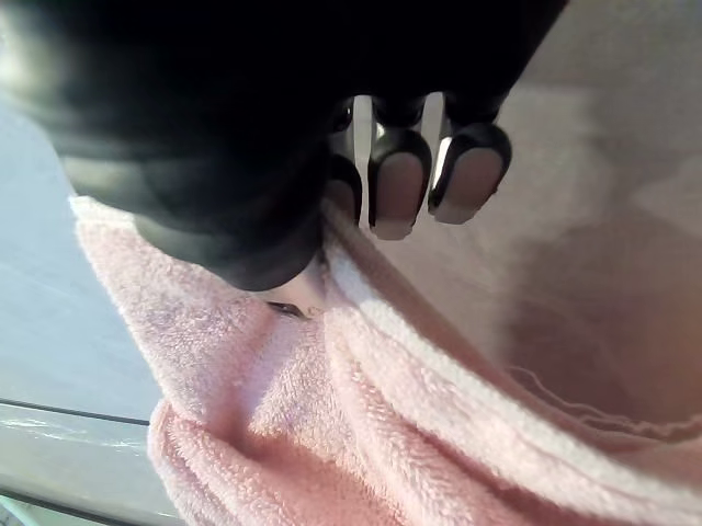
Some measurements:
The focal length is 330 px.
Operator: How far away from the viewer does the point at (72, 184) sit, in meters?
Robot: Roughly 0.053 metres.
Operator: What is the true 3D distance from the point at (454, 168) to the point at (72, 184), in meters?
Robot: I'd say 0.086 metres.
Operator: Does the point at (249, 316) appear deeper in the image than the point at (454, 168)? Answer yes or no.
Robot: yes
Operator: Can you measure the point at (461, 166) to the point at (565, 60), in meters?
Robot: Somewhere around 0.063 metres.
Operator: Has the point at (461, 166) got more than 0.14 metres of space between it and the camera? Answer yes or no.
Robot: no
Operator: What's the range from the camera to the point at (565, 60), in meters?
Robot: I'd estimate 0.110 metres.
